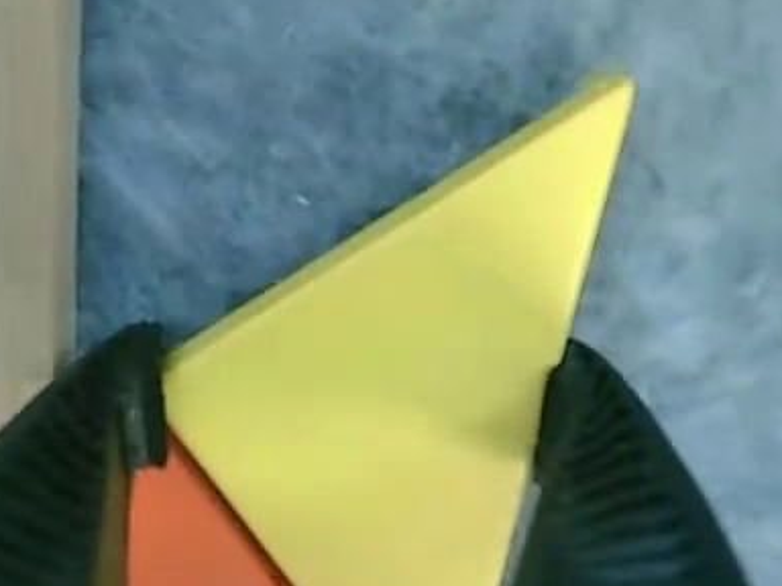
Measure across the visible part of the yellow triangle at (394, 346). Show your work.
Physical size ~ 3.9 cm
Opposite edges: (246, 306), (543, 388)
Size in the image = sqrt((543 - 246)**2 + (388 - 306)**2) = 308 px
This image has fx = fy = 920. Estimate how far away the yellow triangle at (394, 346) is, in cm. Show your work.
Distance = focal length * physical size / size in the image = 920 * 3.9 / 308 = 11.6 cm
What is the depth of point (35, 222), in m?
0.129
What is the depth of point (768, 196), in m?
0.128
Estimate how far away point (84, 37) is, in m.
0.130
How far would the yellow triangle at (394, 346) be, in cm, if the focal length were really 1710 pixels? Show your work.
Distance = focal length * physical size / size in the image = 1710 * 3.9 / 308 = 21.7 cm
